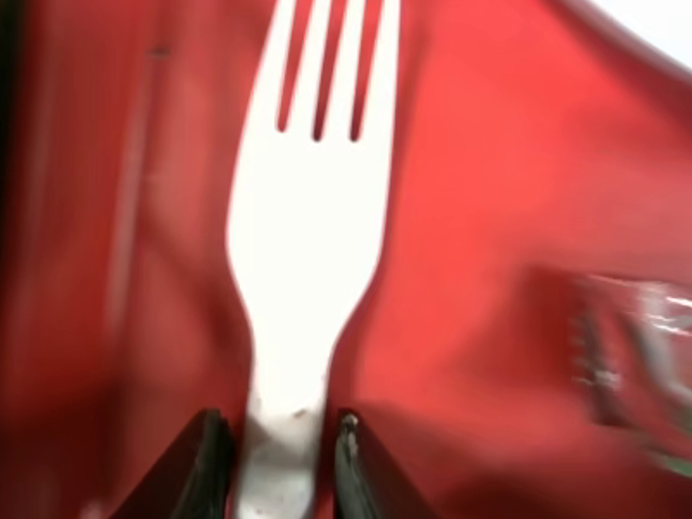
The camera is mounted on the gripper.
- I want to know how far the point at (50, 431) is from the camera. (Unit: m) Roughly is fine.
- About 0.09 m.
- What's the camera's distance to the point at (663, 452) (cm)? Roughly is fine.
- The point at (663, 452) sits about 8 cm away.
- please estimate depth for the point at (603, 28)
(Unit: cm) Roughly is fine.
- The depth is 10 cm.
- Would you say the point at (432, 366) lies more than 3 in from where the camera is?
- yes
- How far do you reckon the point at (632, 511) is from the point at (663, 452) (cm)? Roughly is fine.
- Roughly 2 cm.
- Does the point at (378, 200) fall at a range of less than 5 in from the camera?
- yes
